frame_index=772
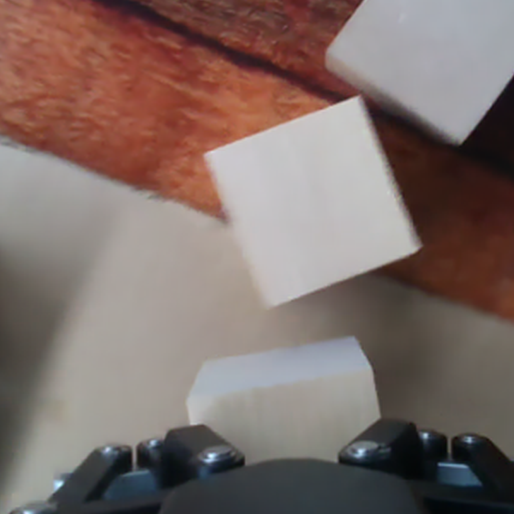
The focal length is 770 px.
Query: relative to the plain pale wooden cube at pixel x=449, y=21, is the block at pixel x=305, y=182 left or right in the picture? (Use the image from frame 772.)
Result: Left.
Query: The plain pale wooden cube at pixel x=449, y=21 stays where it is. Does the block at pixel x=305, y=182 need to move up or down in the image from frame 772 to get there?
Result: Up.
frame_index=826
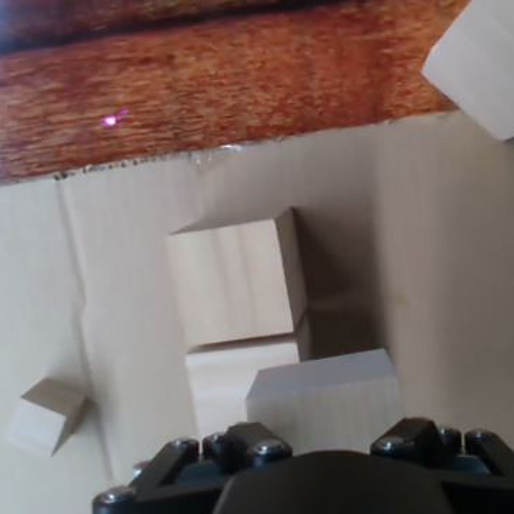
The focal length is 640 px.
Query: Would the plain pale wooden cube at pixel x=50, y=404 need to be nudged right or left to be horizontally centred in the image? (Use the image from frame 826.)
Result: Right.
